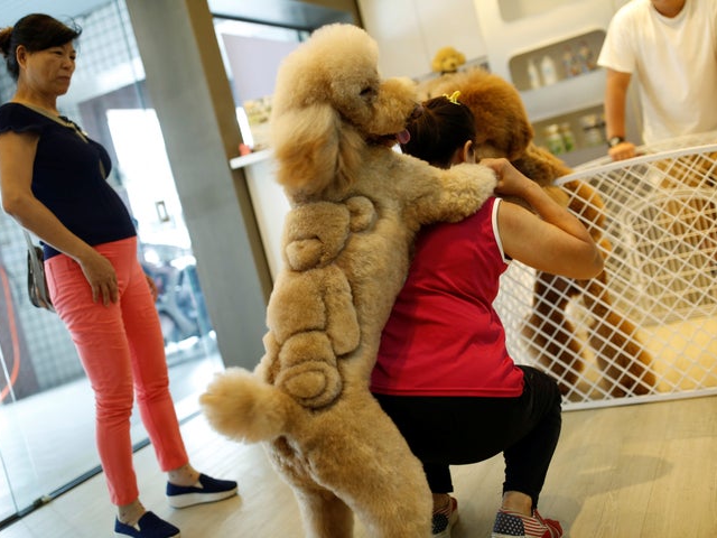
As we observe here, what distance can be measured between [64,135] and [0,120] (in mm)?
154

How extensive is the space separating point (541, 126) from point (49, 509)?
3.06 meters

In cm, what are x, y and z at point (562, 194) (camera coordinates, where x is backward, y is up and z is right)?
(-199, 21, 56)

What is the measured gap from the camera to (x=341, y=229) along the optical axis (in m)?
1.15

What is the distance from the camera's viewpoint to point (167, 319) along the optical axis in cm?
359

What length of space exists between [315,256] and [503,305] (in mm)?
1194

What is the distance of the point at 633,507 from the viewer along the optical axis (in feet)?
4.92

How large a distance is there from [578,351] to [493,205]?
3.64 feet

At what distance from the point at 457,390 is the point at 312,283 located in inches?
12.0

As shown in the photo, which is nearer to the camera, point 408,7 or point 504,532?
point 504,532

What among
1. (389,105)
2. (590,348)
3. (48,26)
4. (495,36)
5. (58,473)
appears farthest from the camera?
(495,36)

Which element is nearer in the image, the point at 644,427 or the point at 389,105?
the point at 389,105

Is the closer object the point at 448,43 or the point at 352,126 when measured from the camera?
the point at 352,126

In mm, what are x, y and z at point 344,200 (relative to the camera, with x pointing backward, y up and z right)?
(-1184, 113, -23)

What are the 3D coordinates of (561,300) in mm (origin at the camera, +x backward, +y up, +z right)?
(-2182, -96, 613)

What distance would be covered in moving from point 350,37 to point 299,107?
0.14 m

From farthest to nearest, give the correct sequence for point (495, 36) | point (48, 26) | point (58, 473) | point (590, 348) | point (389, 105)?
point (495, 36), point (58, 473), point (590, 348), point (48, 26), point (389, 105)

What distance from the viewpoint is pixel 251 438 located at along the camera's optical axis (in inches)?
41.2

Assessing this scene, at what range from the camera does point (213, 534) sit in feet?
6.12

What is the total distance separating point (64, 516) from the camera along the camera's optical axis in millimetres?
2323

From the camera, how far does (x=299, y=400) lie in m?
1.10

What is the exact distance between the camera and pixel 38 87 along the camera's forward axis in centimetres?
182

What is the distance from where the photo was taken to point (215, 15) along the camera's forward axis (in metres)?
3.59
